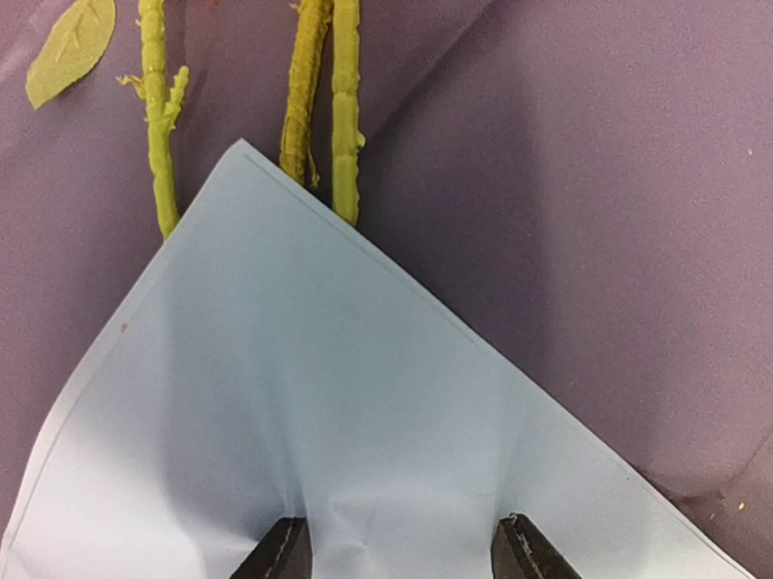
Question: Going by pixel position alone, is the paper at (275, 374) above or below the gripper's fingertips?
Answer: Above.

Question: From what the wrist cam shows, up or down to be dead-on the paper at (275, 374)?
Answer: Up.

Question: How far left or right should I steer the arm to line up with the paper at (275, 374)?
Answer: Left 1.1 inches.

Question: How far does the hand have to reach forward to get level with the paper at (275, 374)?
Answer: Around 0.5 inches.

